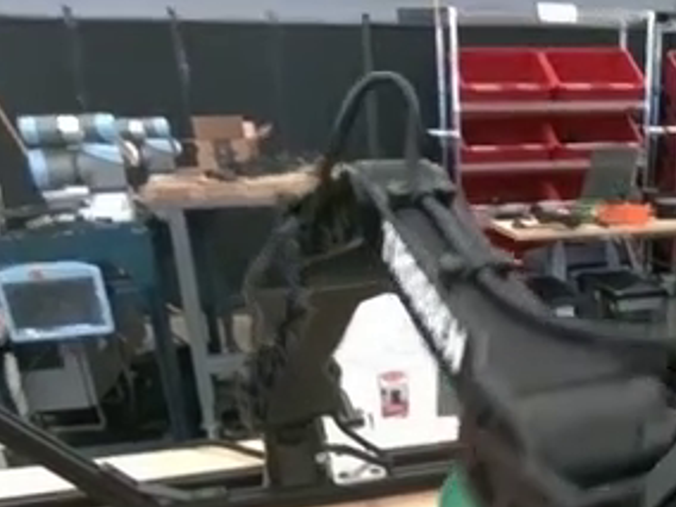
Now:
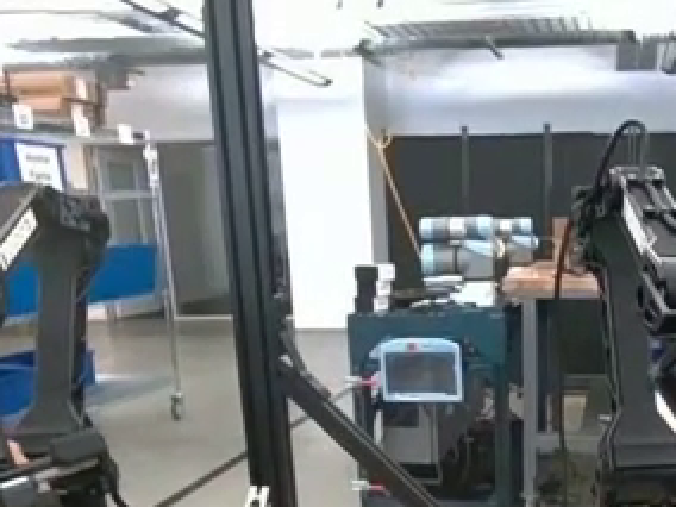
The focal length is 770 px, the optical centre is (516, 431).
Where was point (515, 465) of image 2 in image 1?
[188, 395]
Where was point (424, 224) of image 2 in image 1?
[26, 125]
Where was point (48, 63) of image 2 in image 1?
out of view
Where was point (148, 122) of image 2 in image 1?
out of view
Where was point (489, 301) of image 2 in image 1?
[126, 214]
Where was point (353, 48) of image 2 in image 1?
out of view
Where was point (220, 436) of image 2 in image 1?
out of view
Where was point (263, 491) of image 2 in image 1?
out of view
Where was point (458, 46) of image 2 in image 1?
out of view
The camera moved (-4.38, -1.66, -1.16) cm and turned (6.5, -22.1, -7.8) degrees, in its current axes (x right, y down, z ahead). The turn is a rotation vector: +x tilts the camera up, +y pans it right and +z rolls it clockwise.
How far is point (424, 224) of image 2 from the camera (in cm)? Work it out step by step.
In image 1: (26, 125)
Lens distortion: too large to triangulate
Depth by eye ≈ 282.9 cm
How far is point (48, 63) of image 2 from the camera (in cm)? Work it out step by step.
In image 1: out of view, so can't triangulate
Depth by eye ≈ 475.2 cm
